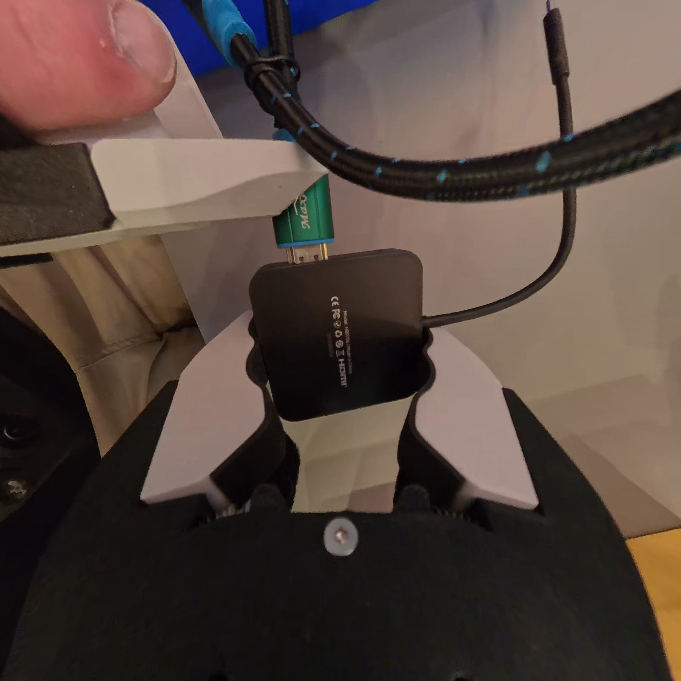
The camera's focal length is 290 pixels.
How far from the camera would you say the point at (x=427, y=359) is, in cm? around 9.8 cm
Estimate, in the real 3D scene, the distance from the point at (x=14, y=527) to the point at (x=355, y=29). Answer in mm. around 372 mm
